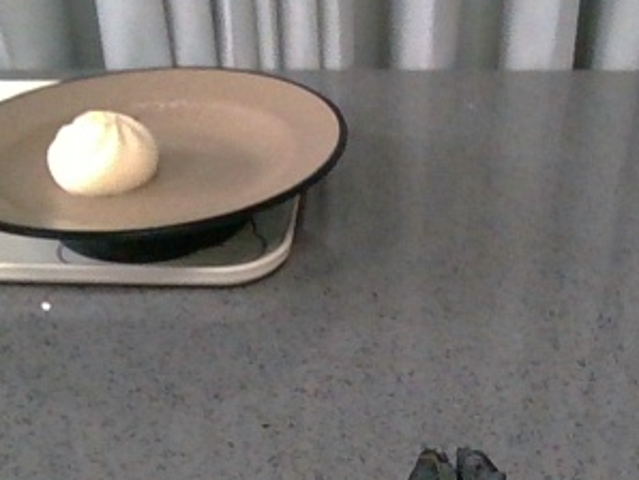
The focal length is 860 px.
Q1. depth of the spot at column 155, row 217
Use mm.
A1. Roughly 443 millimeters.

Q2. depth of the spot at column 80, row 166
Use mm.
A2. Roughly 459 millimeters.

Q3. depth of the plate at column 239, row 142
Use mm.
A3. Roughly 525 millimeters.

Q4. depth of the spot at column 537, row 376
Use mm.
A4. Roughly 367 millimeters.

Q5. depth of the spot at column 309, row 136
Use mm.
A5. Roughly 492 millimeters.

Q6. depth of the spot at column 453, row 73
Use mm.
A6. Roughly 737 millimeters.

